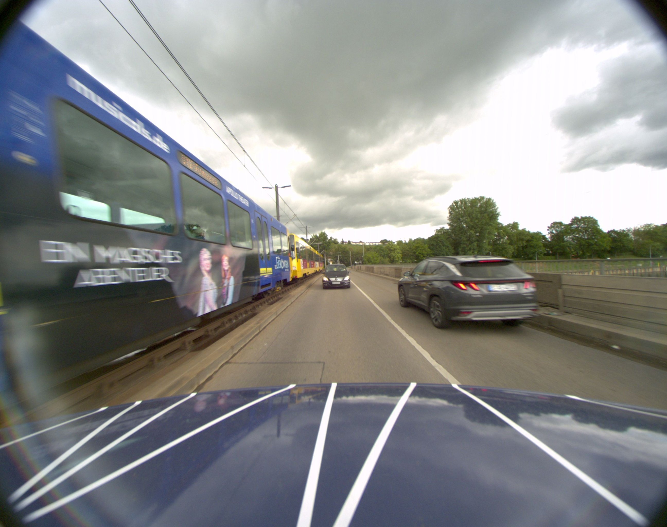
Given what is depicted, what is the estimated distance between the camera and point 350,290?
14198mm

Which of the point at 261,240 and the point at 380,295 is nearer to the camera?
the point at 261,240

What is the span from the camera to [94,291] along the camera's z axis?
7.61ft

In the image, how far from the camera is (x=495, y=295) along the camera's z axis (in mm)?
3553

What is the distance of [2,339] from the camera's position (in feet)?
5.44

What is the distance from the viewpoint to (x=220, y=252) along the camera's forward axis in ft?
16.4

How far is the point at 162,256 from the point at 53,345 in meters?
1.54

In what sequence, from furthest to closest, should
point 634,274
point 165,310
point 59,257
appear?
point 634,274
point 165,310
point 59,257

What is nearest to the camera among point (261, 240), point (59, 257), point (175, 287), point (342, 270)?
point (59, 257)

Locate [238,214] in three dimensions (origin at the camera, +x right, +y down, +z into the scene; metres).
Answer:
(-3.07, -1.64, 7.43)

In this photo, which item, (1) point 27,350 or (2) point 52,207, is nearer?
(1) point 27,350

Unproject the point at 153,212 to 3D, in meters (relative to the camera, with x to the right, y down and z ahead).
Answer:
(-4.82, -1.43, 6.22)

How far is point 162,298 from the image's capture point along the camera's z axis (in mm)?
3227

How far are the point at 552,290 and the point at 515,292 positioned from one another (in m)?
0.54

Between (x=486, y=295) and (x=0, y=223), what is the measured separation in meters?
5.36

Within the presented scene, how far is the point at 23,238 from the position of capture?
184cm

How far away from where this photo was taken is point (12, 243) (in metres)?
1.78

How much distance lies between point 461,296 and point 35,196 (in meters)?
5.36

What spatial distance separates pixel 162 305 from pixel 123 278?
699 millimetres

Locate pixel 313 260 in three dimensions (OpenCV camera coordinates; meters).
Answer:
(-2.41, -0.69, 26.75)

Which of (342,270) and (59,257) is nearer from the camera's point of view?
(59,257)

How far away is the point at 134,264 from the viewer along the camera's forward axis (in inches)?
112

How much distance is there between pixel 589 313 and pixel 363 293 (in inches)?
336
